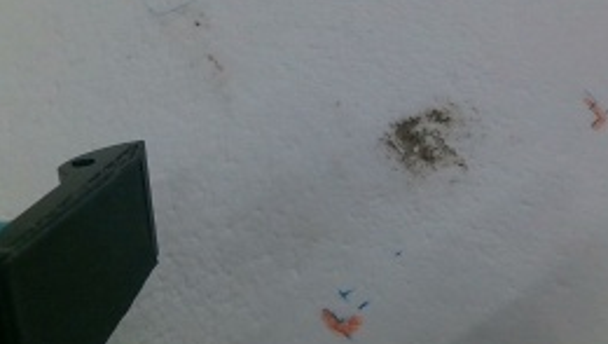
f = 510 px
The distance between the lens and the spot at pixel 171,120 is 14 cm.
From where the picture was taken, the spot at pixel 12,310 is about 6 cm away.
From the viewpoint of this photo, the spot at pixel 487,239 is 13 cm away.
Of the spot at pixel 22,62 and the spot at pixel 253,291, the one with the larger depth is the spot at pixel 22,62.
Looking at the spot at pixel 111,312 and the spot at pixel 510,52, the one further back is the spot at pixel 510,52.
